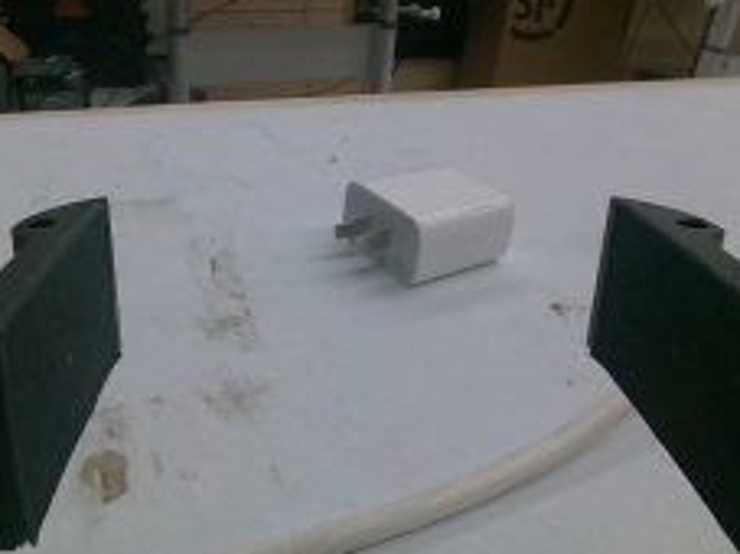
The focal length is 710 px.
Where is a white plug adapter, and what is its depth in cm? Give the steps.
Location: (425, 216)
Opposite edges: (351, 239), (514, 206)
Size in pixels = √((514 − 351)² + (239 − 206)²) = 166 px
True size ≈ 6.4 cm
Depth = focal length × true size / size in pixels = 710 × 6.4 / 166 = 27.4 cm
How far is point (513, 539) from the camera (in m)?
0.166
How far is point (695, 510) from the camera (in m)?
0.177
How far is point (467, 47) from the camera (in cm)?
278.3
